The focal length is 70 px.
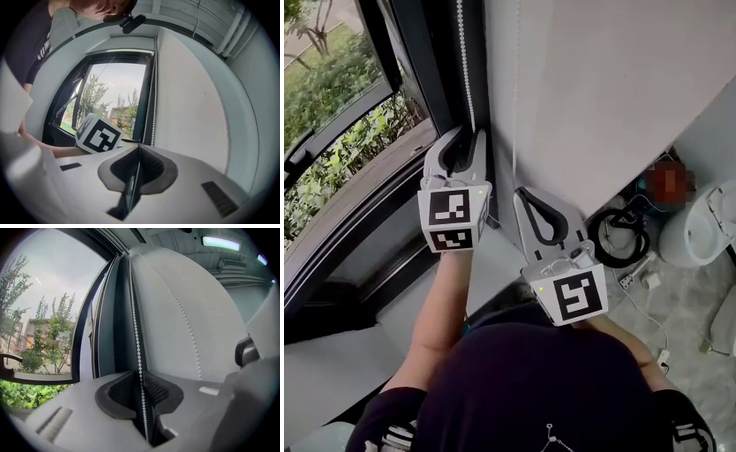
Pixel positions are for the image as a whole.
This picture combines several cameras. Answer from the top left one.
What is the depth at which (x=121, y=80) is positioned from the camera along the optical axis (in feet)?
1.774

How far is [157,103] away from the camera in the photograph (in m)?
0.281

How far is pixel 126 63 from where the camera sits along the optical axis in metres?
0.554

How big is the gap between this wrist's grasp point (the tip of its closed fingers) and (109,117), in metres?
0.481

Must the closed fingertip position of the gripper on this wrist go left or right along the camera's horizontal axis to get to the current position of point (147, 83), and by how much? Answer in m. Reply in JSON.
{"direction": "right", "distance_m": 0.044}

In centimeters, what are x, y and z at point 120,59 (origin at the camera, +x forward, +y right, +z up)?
(52.9, -20.4, 51.9)

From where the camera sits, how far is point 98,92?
21.14 inches

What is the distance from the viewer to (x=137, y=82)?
0.533m

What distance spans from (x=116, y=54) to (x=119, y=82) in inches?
11.94

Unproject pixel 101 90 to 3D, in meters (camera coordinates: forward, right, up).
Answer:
(0.538, -0.363, 0.198)

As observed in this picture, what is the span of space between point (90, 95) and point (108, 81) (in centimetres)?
22.2

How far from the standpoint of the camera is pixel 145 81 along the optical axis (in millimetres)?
380

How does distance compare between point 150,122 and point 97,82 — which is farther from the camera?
point 97,82

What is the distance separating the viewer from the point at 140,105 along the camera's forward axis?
31.9cm

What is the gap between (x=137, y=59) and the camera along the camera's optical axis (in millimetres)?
523

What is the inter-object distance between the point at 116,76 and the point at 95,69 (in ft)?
0.959

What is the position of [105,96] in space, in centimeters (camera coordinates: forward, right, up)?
(53.1, -31.3, 13.5)

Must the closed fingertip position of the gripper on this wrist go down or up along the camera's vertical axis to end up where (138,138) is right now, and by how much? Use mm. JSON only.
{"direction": "down", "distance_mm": 56}

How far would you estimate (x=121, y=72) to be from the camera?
54.8cm

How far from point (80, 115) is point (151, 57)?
2.791ft

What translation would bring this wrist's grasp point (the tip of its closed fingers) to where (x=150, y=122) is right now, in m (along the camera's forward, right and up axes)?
(0.148, 0.043, 0.014)

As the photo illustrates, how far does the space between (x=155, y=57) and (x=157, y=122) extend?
0.512 m

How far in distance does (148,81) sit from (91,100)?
0.539 meters

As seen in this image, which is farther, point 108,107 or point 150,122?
point 108,107

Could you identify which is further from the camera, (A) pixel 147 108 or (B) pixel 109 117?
(B) pixel 109 117
